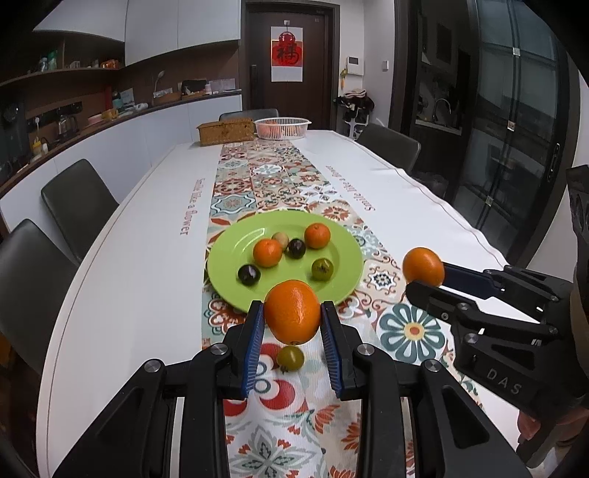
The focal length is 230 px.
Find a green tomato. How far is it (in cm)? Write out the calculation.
Location: (322, 269)
Opposite edges: (322, 257), (322, 281)
Size in pixels = 281 - 257 = 24 px
Physical size: about 3.1 cm
Depth = focal length * physical size / size in pixels = 230 * 3.1 / 24 = 29.7 cm
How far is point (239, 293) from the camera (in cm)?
27.0
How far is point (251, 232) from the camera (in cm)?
36.8
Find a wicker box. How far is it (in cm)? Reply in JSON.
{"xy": [225, 131], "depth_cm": 89.5}
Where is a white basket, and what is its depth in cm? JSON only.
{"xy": [282, 128], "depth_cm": 92.1}
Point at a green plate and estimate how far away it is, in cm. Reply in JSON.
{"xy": [228, 257], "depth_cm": 32.1}
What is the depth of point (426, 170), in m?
2.032
